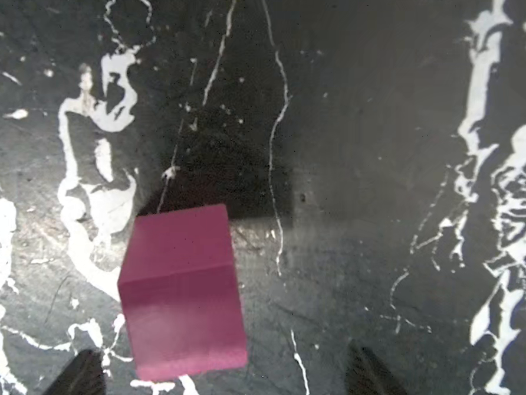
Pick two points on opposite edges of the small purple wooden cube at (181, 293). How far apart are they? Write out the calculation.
Real size ≈ 2.8 cm
Edges: (121, 303), (237, 285)
Size in pixels = √((237 − 121)² + (303 − 285)²) = 117 px
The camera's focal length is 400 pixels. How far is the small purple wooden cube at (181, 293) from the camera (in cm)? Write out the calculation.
Distance from the camera = focal length × real size / size in pixels = 400 × 2.8 / 117 = 9.6 cm
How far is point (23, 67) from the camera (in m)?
0.107
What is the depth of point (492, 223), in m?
0.133
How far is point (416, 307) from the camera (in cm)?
14.1
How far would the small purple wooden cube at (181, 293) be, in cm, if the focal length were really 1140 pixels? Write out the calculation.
Distance from the camera = focal length × real size / size in pixels = 1140 × 2.8 / 117 = 27.3 cm
